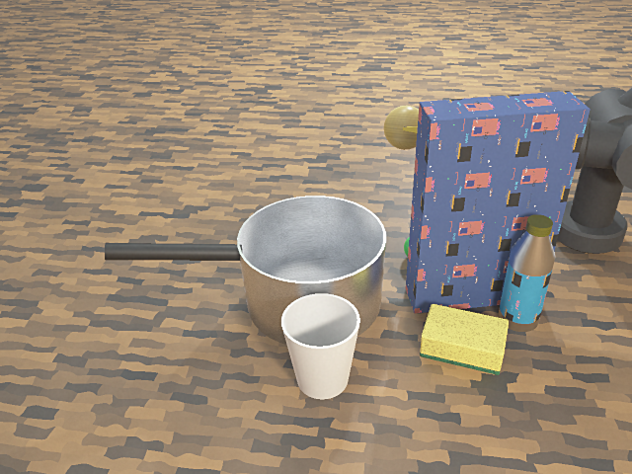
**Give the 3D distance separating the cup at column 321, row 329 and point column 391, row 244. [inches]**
10.8

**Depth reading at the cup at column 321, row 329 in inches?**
29.8

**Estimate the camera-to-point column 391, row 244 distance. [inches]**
38.7

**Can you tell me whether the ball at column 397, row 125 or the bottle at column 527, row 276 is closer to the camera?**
bottle

